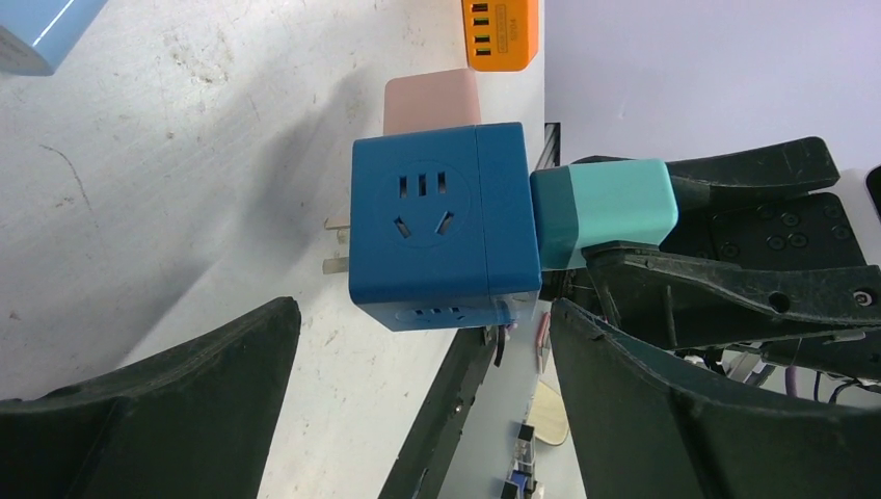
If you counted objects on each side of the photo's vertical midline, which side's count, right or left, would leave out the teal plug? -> Left.
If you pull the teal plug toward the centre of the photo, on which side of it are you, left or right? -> Left.
